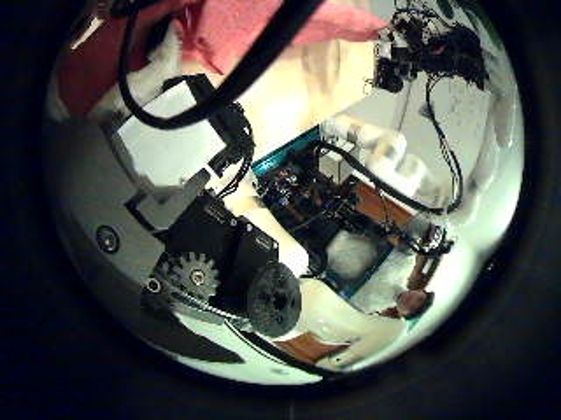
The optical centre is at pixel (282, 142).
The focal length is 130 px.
Estimate how far from the lens the surface at [391, 133] is. Measure in centimetres.
approx. 35.0 centimetres
What's the distance between the surface at [325, 121] and the surface at [255, 128]? Measure in centimetres.
approx. 32.2 centimetres
Please determine how far apart the surface at [311, 249] and the surface at [270, 128] are. Measure in centimetres.
approx. 67.0 centimetres
how far away is the surface at [270, 128] from the camera in this shot
Measure in centimetres.
approx. 35.5 centimetres
which is nearer, the surface at [255, 128] or the surface at [311, 249]
the surface at [255, 128]
Tell me: the surface at [335, 223] or the surface at [325, 121], which is nearer the camera?
the surface at [325, 121]
What's the depth to the surface at [286, 244]? Measure in centimetres.
approx. 20.9 centimetres
